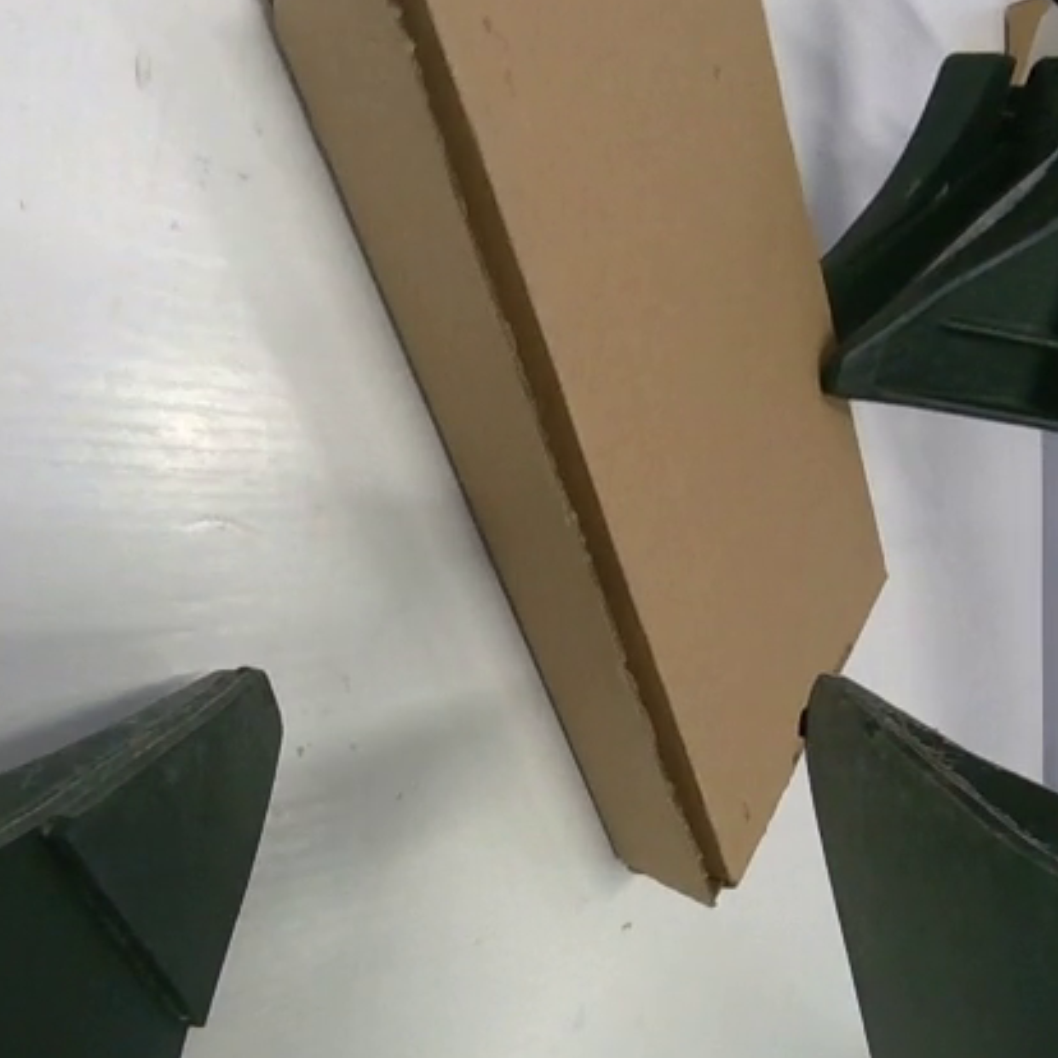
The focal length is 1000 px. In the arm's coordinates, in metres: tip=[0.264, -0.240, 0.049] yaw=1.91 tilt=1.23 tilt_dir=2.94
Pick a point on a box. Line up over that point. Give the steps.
Box: pixel (609, 366)
Spot straight below the gripper: (336, 674)
Gap right in the image ≈ 0.033 m
Gap up in the image ≈ 0.056 m
Image right, in the arm's axes = (cos(yaw), sin(yaw)) = (cos(1.91), sin(1.91)) = (-0.333, 0.943)
Image up, in the arm's axes = (-sin(yaw), cos(yaw)) = (-0.943, -0.333)
Move = gap right × image right + gap up × image up = 0.033 × (-0.333, 0.943) + 0.056 × (-0.943, -0.333) = (-0.064, 0.012) m
Target = tip + move = (0.264, -0.240) + (-0.064, 0.012) = (0.200, -0.228) m
Distance to move = √((-0.064)² + 0.012²) = 0.065 m
Lined up before moving (within 0.02 m)? 0.065 ≥ 0.02, so no
